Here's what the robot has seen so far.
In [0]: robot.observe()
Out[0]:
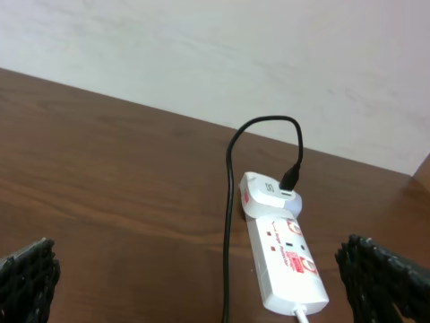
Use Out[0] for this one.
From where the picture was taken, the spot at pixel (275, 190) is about 36.0 cm away.
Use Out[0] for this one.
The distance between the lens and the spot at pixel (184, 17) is 52.2 cm.
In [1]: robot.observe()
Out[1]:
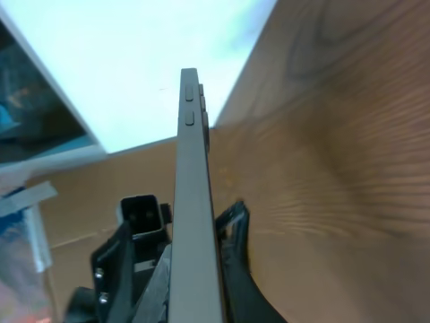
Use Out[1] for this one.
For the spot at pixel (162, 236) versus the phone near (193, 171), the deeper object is the spot at pixel (162, 236).
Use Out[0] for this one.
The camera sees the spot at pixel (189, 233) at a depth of 33.6 cm.
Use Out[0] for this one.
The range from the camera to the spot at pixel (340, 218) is 46.0 cm.
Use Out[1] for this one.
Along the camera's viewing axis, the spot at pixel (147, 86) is 58.9 cm out.
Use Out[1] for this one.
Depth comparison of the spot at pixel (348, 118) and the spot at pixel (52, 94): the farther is the spot at pixel (52, 94).
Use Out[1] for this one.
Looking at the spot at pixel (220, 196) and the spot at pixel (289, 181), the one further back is the spot at pixel (220, 196).
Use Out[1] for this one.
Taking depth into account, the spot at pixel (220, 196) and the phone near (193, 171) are 85.0 cm apart.
